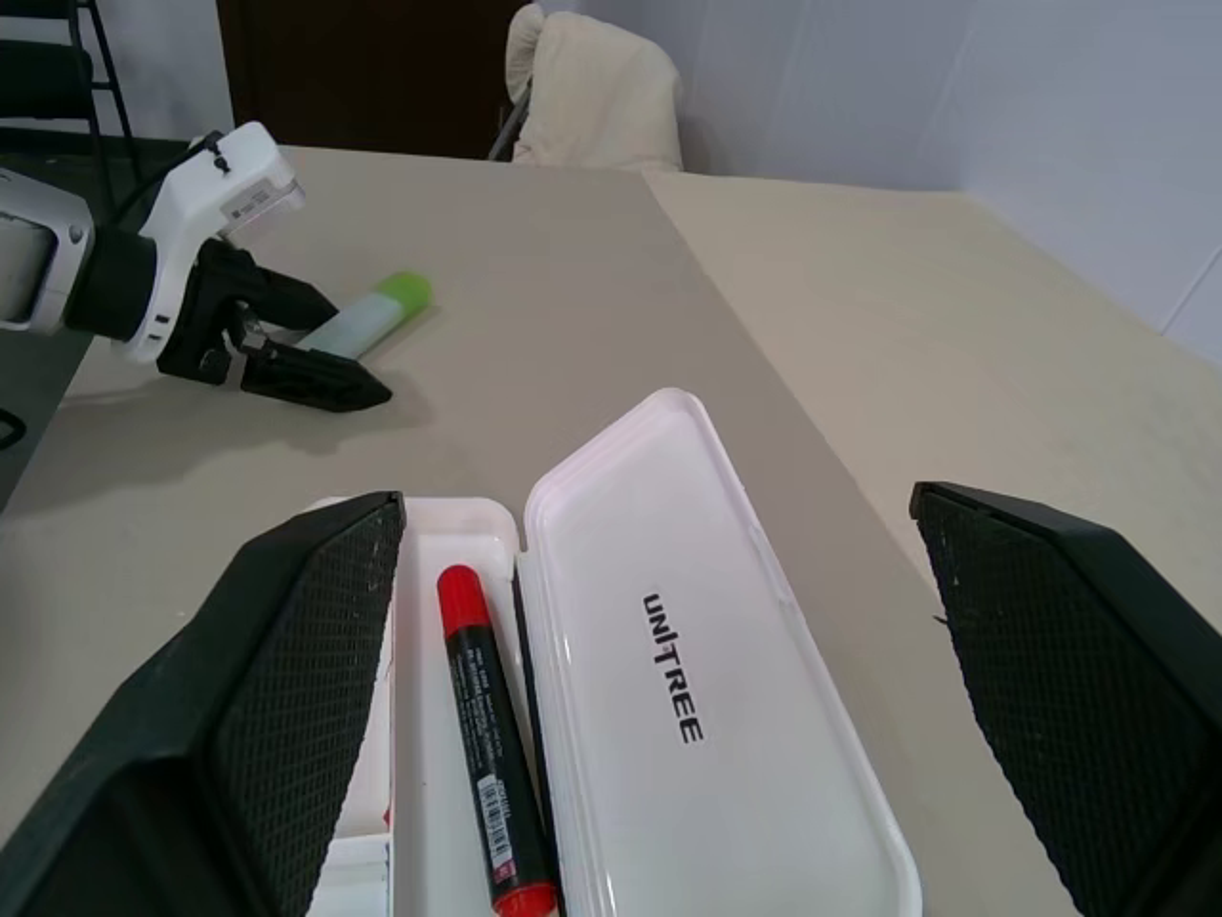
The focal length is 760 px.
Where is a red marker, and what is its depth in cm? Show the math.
Position in the image: (510, 831)
Opposite edges: (465, 748), (517, 737)
Apparent size = sqrt((517 - 465)**2 + (748 - 737)**2) = 53 px
Physical size ~ 1.7 cm
Distance from the camera = focal length * physical size / apparent size = 760 * 1.7 / 53 = 24.4 cm
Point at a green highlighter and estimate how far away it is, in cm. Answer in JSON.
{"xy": [401, 297], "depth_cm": 46.3}
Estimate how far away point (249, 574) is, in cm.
7.1
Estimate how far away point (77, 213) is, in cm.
30.4
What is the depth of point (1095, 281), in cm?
65.6
